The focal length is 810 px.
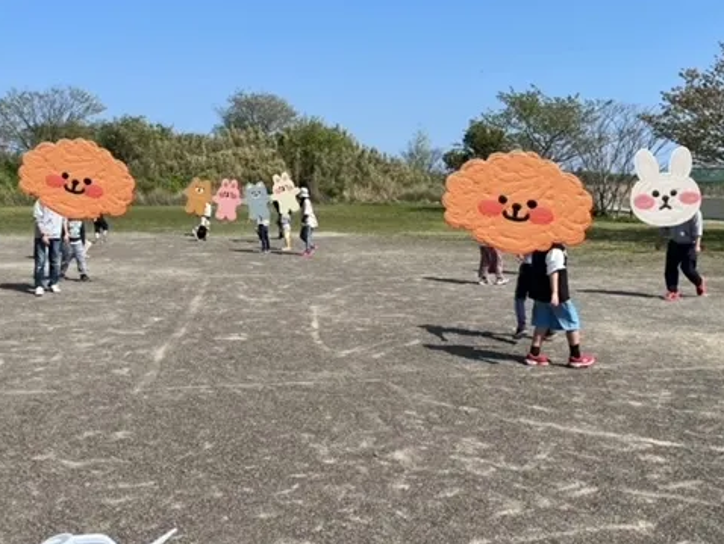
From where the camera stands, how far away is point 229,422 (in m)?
6.05

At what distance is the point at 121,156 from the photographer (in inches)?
2079

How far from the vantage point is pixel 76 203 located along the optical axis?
10.3 metres

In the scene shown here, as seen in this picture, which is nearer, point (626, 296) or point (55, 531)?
point (55, 531)

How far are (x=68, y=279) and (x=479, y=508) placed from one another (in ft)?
37.9

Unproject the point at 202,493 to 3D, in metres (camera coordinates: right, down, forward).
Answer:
(-0.92, 1.27, 4.73)

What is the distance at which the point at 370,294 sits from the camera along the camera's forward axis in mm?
12754

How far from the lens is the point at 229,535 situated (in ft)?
13.8

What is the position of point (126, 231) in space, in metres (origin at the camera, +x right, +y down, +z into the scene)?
(-8.21, -1.43, 28.35)

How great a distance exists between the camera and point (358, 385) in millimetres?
7117

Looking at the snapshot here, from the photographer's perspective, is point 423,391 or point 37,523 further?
point 423,391

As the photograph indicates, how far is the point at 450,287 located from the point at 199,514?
31.7 feet

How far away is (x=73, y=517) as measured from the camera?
14.5 feet

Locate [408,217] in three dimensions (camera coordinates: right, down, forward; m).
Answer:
(2.16, -2.56, 37.91)

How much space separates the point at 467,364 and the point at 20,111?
5792 centimetres

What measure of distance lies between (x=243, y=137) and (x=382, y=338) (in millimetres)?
48254

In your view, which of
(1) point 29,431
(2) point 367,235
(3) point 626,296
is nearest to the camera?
(1) point 29,431

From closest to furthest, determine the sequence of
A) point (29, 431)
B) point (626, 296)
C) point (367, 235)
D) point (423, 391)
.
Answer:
1. point (29, 431)
2. point (423, 391)
3. point (626, 296)
4. point (367, 235)

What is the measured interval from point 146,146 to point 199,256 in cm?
3637

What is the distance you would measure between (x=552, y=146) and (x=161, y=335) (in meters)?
36.9

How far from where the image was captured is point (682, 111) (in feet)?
82.7

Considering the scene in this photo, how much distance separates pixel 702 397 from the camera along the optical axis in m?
6.71
